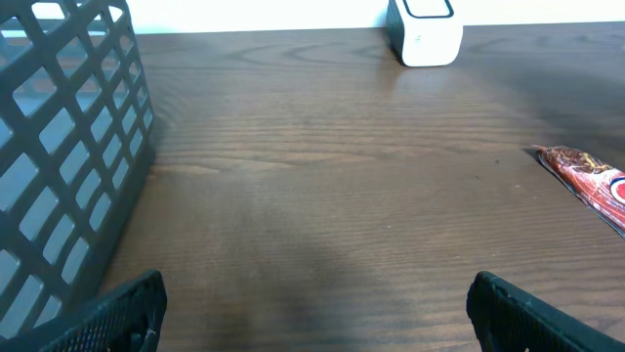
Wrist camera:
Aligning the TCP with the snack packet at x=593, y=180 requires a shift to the right.
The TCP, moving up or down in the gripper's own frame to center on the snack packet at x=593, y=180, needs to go 61 millimetres down.
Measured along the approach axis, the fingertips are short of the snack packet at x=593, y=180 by 193 millimetres.
